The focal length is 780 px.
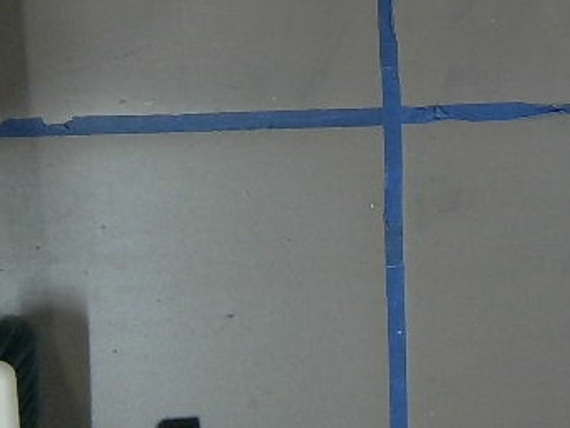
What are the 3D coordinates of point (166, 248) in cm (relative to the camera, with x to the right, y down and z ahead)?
(-6.5, 1.9, 44.6)

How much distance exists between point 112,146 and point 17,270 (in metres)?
0.087

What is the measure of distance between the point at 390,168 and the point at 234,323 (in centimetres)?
12.4

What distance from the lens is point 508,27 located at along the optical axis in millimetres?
412

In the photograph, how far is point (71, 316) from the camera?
45.6 centimetres

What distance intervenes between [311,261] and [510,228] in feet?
0.373

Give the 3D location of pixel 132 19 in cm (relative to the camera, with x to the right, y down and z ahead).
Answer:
(-8.2, -10.6, 42.7)

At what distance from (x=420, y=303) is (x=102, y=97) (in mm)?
210

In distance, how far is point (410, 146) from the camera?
42.7cm

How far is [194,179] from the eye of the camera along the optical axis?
17.26 inches

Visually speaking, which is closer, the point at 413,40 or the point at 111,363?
the point at 413,40

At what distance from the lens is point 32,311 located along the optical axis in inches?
17.98

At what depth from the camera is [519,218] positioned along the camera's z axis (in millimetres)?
429

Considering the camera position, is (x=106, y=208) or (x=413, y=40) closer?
(x=413, y=40)

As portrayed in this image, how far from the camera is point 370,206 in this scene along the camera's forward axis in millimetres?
434

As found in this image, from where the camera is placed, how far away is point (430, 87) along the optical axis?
421 mm

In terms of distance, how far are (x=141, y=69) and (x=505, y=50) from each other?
20.0cm

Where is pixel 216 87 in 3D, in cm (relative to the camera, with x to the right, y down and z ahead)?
(-3.7, -6.9, 42.9)

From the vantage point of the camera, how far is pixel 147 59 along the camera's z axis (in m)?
0.430

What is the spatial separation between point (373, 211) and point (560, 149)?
11.1 cm
